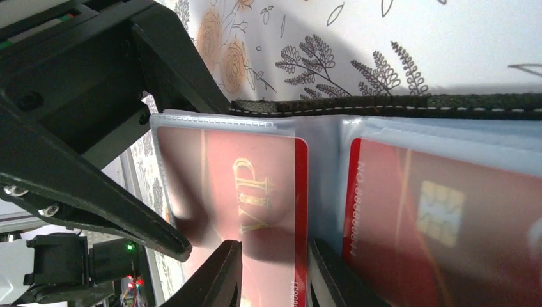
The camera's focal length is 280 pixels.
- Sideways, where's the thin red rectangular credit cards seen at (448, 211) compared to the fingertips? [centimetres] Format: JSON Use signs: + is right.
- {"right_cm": 3.6}
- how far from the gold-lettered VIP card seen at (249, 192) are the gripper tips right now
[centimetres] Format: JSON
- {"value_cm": 2.4}
